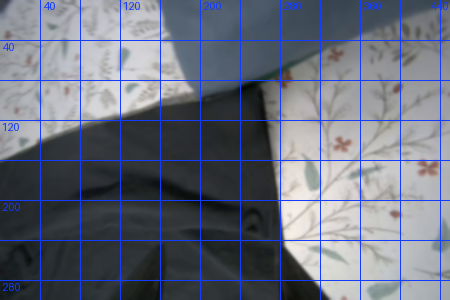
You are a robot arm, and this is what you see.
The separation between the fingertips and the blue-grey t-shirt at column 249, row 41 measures 0.136m.
